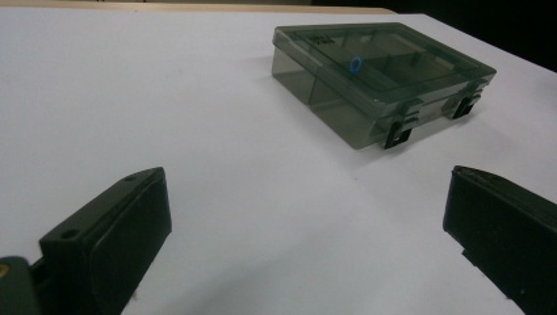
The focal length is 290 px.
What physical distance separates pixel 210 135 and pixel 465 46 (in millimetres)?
527

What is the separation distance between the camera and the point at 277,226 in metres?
0.16

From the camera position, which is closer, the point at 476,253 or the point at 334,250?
the point at 476,253

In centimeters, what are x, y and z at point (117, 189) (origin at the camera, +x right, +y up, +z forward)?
(-4.2, -0.8, 7.4)

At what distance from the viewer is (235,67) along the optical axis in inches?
11.44

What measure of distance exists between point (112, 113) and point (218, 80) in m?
0.10

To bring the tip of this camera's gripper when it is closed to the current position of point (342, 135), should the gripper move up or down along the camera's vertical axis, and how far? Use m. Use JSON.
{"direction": "up", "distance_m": 0.025}

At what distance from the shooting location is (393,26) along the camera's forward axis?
1.145ft

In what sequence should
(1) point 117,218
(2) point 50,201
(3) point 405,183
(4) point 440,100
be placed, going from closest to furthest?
(1) point 117,218
(2) point 50,201
(3) point 405,183
(4) point 440,100

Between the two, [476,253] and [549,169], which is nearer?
[476,253]

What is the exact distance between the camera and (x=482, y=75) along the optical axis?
0.28 metres

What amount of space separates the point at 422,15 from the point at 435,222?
0.60 metres

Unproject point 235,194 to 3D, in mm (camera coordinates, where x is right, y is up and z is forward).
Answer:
(-26, -23, 175)

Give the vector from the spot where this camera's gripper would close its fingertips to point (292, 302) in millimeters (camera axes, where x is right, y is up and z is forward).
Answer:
(-3, -62, 22)

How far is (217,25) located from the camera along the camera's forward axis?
359 millimetres

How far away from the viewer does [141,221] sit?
74 mm

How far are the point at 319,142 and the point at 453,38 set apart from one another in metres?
0.48

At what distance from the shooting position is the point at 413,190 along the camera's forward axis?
20.6cm

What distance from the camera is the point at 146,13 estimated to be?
1.132ft

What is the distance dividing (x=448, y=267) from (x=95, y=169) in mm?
217

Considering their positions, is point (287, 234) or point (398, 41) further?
point (398, 41)

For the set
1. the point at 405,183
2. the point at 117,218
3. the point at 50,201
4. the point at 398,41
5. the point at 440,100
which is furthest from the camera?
the point at 398,41

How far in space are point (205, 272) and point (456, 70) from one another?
32.0 cm

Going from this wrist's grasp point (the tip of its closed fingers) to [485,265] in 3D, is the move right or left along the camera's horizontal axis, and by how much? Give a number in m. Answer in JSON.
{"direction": "right", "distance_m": 0.047}

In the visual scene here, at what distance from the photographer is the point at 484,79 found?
28.1cm

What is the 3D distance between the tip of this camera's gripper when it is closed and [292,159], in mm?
93

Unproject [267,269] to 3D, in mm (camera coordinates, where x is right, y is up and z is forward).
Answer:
(-6, -57, 145)
